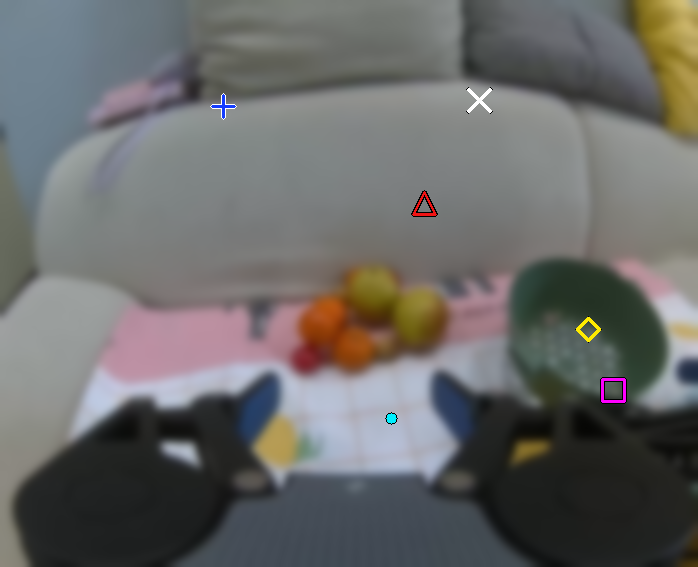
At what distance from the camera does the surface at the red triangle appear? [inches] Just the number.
18
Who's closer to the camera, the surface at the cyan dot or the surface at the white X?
surface at the cyan dot
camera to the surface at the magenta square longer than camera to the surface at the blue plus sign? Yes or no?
no
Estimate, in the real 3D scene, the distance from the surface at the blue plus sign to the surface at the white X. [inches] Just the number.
14
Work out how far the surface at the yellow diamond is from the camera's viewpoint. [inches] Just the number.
14
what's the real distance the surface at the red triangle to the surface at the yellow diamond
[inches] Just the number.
11
